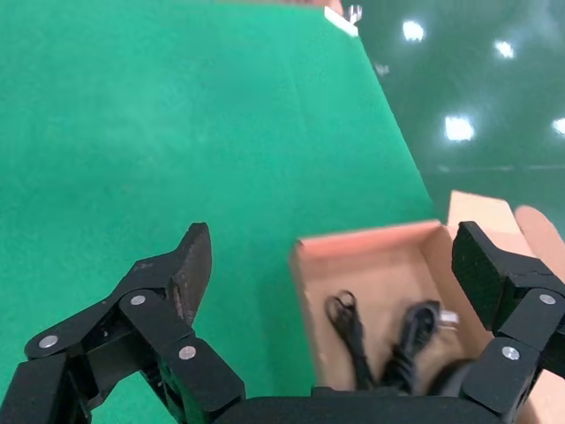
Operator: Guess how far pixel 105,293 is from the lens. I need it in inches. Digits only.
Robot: 14.8
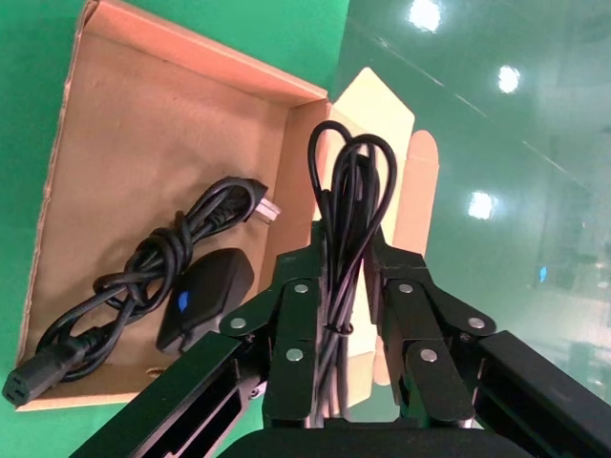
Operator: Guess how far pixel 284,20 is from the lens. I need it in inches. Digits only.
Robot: 14.5
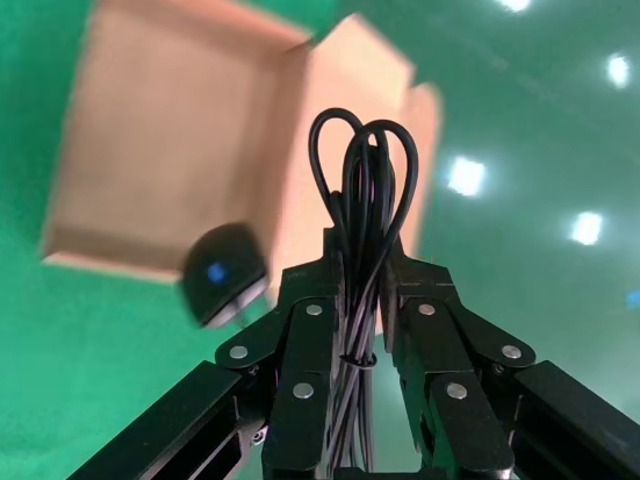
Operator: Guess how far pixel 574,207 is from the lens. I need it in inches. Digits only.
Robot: 27.9
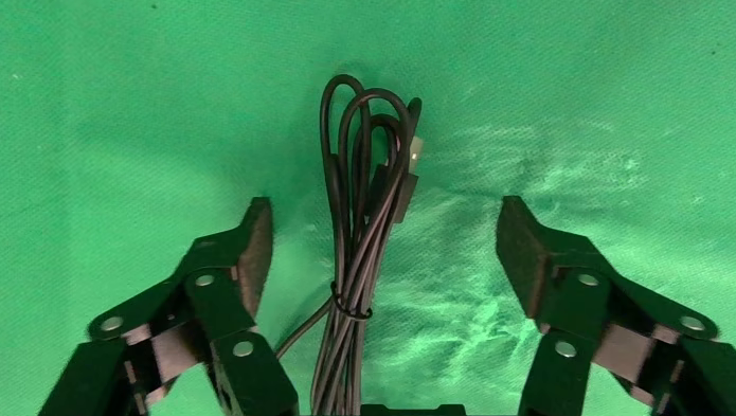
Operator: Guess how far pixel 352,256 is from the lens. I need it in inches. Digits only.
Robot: 6.2
